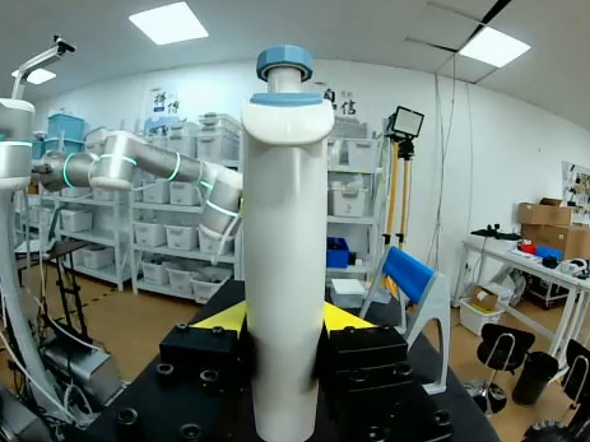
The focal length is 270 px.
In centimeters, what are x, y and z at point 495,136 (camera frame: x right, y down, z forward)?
(250.1, -99.5, 253.8)

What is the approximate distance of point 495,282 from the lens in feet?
8.674

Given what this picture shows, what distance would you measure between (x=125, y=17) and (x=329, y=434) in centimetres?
289.1

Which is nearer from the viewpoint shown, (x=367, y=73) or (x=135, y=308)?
(x=135, y=308)

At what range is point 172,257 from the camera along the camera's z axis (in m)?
2.635

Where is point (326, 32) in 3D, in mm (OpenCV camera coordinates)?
(311, -1731, 2030)

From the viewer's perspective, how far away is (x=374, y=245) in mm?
2568

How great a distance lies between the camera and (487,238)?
2035 mm

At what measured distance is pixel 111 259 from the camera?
8.961 ft

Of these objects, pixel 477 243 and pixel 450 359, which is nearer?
pixel 450 359

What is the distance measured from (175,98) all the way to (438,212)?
128.22 inches

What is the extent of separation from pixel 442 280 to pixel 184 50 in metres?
3.071

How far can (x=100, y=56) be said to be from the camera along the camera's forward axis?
2059mm

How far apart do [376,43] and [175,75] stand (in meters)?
2.315

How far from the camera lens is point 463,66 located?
217.6cm

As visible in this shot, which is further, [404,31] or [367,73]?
[367,73]

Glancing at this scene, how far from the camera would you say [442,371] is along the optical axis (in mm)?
417

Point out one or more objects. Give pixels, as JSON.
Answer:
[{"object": "white blue-capped pipette", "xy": [287, 266]}]
